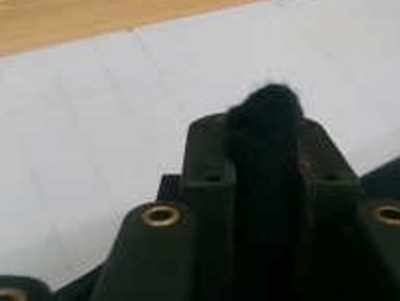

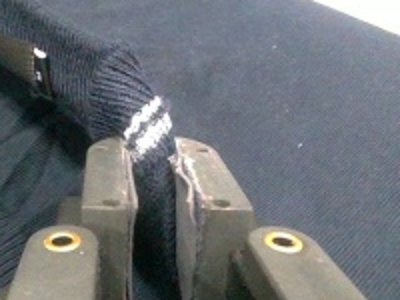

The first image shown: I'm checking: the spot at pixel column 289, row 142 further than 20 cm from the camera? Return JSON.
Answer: {"value": false}
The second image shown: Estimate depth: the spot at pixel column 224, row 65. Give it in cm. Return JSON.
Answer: {"value_cm": 26.8}
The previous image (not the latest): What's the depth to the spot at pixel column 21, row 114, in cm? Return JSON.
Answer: {"value_cm": 25.3}
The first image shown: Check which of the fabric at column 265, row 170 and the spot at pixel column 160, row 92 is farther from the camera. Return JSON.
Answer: {"value": "spot at pixel column 160, row 92"}
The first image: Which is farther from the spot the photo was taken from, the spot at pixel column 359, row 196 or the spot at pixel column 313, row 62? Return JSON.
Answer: {"value": "spot at pixel column 313, row 62"}
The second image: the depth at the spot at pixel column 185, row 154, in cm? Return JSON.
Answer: {"value_cm": 9.9}
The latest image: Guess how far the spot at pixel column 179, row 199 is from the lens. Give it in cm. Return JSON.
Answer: {"value_cm": 9.7}
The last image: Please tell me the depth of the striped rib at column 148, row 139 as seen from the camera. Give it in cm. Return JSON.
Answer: {"value_cm": 10.9}
